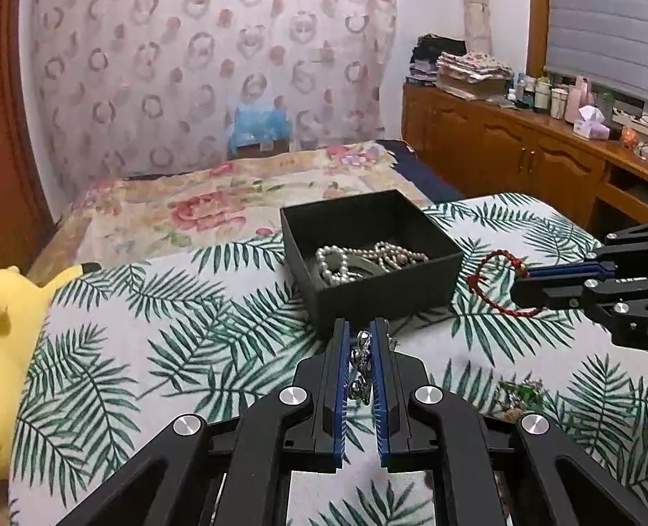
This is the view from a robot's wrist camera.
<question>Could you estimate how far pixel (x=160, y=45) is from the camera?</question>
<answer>1.50 m.</answer>
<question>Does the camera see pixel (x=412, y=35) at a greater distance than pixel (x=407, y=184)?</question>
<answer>Yes.</answer>
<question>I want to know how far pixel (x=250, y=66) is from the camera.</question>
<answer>1.77 m.</answer>
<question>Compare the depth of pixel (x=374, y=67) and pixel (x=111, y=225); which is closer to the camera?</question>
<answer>Pixel (x=111, y=225).</answer>
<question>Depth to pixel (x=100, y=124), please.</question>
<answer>1.62 m.</answer>
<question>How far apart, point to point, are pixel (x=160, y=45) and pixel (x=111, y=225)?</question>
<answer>1.22 m.</answer>
